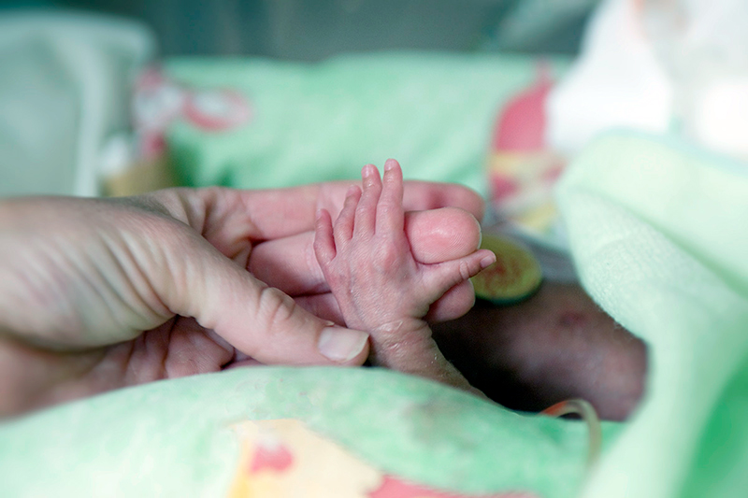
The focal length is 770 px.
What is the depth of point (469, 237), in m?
0.219
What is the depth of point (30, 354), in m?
0.171
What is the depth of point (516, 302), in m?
0.255
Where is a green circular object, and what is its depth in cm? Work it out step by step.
Pixel: (508, 273)
Endpoints: (501, 304), (513, 242)
Size in pixels = √((513 - 501)² + (304 - 242)²) = 63 px
Actual size ≈ 2.1 cm
Distance from the camera = focal length × actual size / size in pixels = 770 × 2.1 / 63 = 25.7 cm
